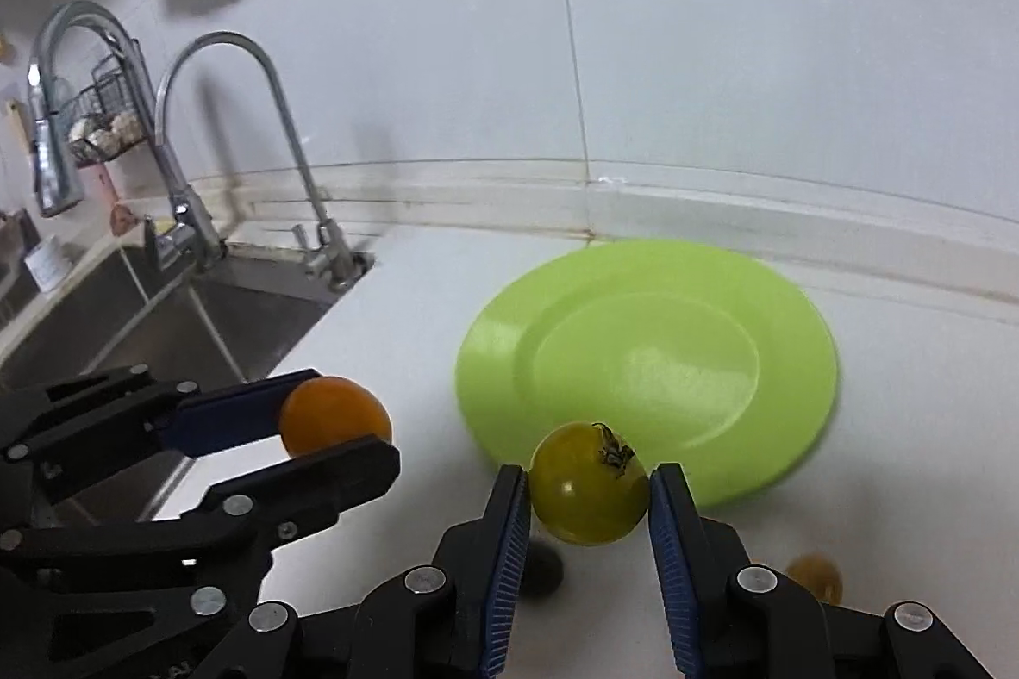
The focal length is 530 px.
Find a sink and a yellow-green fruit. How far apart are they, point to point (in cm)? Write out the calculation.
Sink: pixel (178, 330), depth ≈ 45.5 cm
Yellow-green fruit: pixel (585, 481), depth ≈ 11.0 cm
Offset across the image ≈ 45.0 cm
Depth offset = 45.5 − 11.0 = 34.5 cm
Total distance = √(offset across the image² + depth offset²) = √(45.0² + 34.5²) = 56.7 cm
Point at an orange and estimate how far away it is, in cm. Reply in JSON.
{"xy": [331, 410], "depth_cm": 13.9}
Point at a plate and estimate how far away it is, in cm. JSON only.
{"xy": [666, 364], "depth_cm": 31.1}
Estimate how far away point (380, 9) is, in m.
0.37
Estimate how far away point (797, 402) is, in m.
0.26
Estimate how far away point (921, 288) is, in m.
0.35
